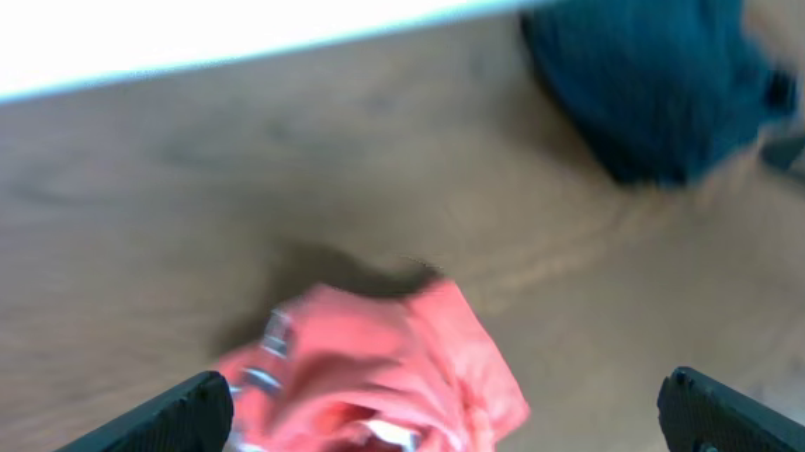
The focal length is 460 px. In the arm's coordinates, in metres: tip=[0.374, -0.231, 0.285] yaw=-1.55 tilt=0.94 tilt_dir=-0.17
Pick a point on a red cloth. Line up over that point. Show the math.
Red cloth: at (361, 360)
Where the gripper would land: (358, 435)
Error right in the image ~ -0.004 m
Error up in the image ~ 0.040 m
Image right, in the arm's axes = (cos(yaw), sin(yaw)) = (cos(-1.55), sin(-1.55)) = (0.021, -1.000)
Image up, in the arm's axes = (-sin(yaw), cos(yaw)) = (1.000, 0.021)
Move = error right * image right + error up * image up = -0.004 * (0.021, -1.000) + 0.040 * (1.000, 0.021) = (0.040, 0.005) m
Target = tip + move = (0.374, -0.231) + (0.040, 0.005) = (0.414, -0.226) m
Length of the move = sqrt(0.040**2 + 0.005**2) = 0.040 m
Lined up already (within 0.02 m)? 0.040 >= 0.02, so no
